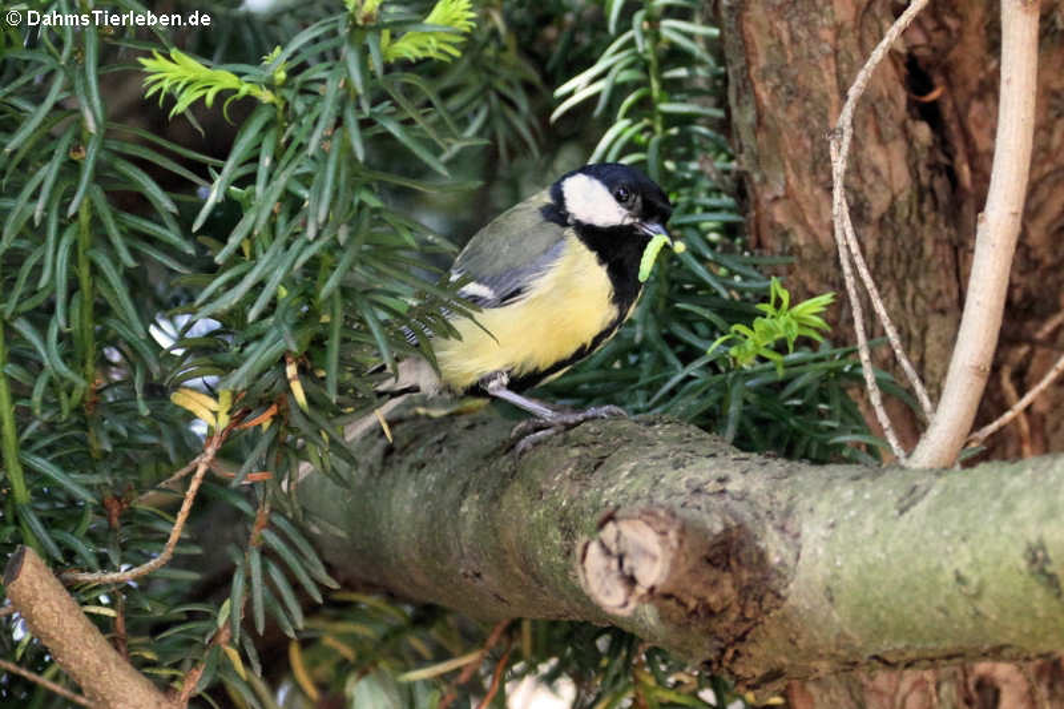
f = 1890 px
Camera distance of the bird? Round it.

23 in

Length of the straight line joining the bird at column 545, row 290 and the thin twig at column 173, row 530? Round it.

7 in

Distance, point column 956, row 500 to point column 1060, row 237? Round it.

8 in

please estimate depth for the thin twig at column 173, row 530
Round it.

17 in

